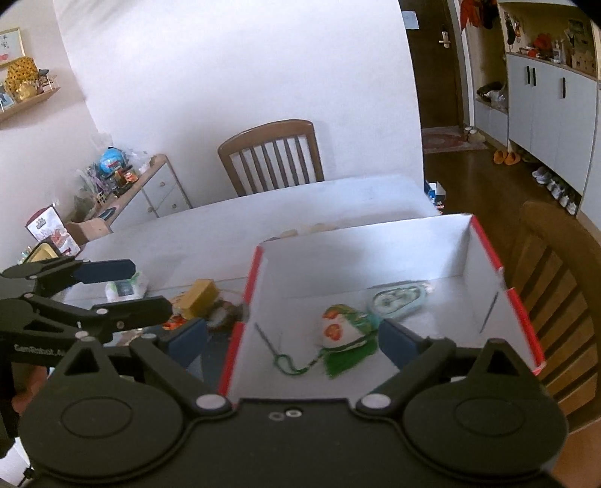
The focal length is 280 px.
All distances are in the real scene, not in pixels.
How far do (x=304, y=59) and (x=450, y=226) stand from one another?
1.085m

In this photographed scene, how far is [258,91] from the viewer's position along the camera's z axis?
1.105 m

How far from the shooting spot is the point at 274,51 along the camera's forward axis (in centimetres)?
97.7

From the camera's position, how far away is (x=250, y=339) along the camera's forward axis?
0.282 meters

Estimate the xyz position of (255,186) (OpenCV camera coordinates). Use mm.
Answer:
(-199, -353, 1353)

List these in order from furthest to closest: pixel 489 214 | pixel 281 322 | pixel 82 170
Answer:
pixel 489 214
pixel 82 170
pixel 281 322

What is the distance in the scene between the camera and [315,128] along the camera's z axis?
122.1 cm

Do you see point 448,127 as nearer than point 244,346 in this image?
No

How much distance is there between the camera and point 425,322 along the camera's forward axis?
32.5cm

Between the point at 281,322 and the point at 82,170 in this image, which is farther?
the point at 82,170

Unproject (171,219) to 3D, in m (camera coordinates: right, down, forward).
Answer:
(-0.364, -0.111, 0.760)

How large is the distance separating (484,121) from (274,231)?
109.41 inches

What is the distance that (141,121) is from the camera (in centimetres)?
117.2

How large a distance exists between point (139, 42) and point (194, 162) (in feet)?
2.419

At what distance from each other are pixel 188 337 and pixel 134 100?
150.9cm

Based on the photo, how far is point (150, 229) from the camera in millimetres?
755

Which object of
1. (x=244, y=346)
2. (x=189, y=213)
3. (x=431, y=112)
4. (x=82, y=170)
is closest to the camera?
(x=244, y=346)

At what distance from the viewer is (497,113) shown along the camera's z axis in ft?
5.909

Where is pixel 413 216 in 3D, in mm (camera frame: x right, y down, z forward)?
(222, -77, 489)

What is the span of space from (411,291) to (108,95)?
1.616 meters

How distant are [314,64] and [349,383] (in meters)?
1.222

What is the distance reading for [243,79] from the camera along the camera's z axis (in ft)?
3.493

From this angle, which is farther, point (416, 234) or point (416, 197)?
point (416, 197)
